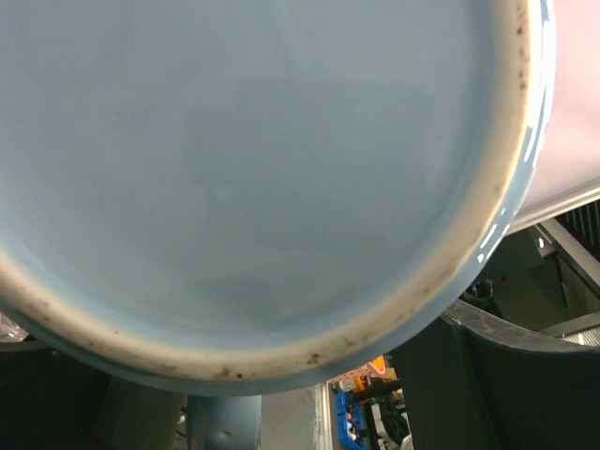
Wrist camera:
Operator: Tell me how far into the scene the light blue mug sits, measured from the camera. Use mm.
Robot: 53 mm
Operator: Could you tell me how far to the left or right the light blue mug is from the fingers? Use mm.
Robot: Left: 4 mm
